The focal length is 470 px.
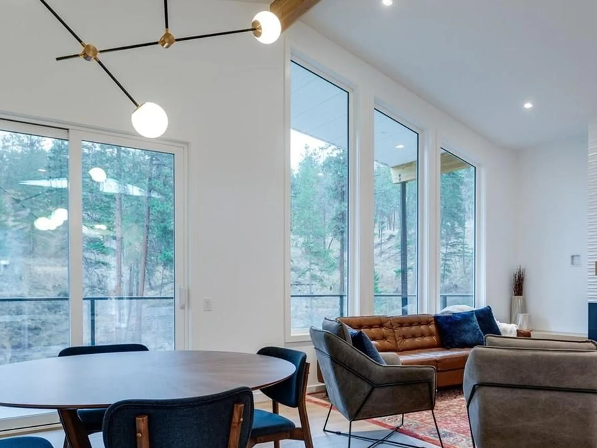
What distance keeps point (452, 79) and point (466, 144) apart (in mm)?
1361

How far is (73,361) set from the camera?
2445mm

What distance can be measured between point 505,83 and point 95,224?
4.56 meters

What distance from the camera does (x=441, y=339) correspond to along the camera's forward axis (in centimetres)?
522

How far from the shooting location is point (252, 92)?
4.89m

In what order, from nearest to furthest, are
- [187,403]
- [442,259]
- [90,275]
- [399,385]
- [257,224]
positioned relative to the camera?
[187,403] → [399,385] → [90,275] → [257,224] → [442,259]

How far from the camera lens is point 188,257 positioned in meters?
4.32

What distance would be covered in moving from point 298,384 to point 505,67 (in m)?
4.35

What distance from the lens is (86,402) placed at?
1540 millimetres

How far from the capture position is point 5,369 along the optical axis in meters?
2.18

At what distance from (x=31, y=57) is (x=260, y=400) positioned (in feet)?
10.8

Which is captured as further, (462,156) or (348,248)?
(462,156)

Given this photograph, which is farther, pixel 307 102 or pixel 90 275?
pixel 307 102

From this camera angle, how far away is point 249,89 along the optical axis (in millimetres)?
4879

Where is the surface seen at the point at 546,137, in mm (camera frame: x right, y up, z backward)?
(3585, 1214, -6743)

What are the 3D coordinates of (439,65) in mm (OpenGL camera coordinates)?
(1591, 1713, -5422)

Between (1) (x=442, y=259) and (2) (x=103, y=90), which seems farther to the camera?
(1) (x=442, y=259)

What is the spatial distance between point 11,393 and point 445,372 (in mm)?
3922

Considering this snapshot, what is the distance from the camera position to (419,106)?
20.4 ft

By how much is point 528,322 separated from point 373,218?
3106 mm

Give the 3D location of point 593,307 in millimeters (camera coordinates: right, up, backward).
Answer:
(3529, -995, -5283)

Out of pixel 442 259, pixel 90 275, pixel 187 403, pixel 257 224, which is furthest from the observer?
pixel 442 259

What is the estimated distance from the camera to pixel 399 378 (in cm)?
293
